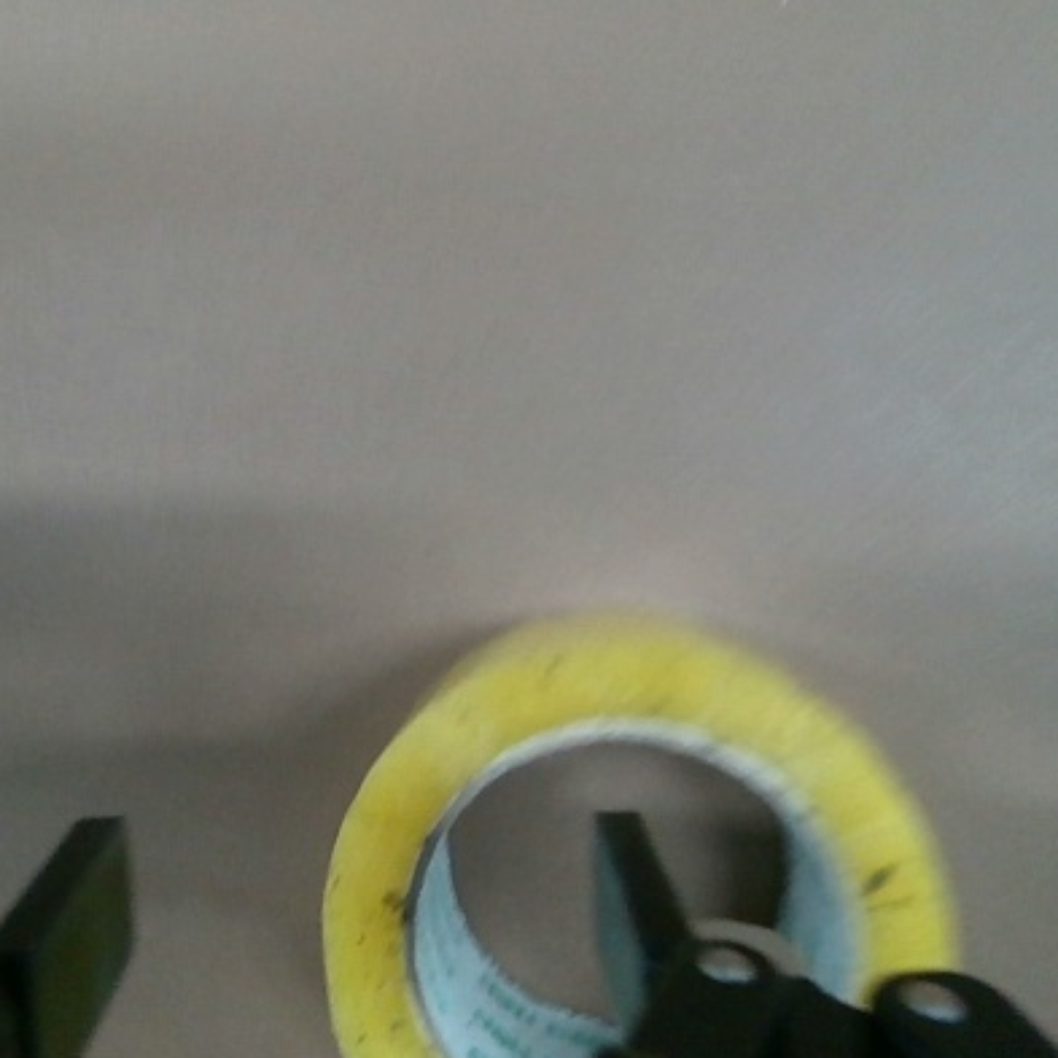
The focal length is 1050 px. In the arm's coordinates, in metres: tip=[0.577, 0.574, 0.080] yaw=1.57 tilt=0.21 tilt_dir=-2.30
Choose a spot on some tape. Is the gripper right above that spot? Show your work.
Tape: at (440, 1032)
Spot straight below the gripper: (364, 847)
Error right in the picture ≈ 0.010 m
Error up in the picture ≈ -0.032 m
Picture right, in the arm's axes = (cos(yaw), sin(yaw)) = (cos(1.57), sin(1.57)) = (0.001, 1.000)
Picture up, in the arm's axes = (-sin(yaw), cos(yaw)) = (-1.000, 0.001)
Move = error right * picture right + error up * picture up = 0.010 * (0.001, 1.000) + (-0.032) * (-1.000, 0.001) = (0.032, 0.010) m
New position = tip + move = (0.577, 0.574) + (0.032, 0.010) = (0.609, 0.584) m
Length of the move = sqrt(0.032^2 + 0.010^2) = 0.034 m
Lined up (within 0.02 m)? 0.034 >= 0.02, so no
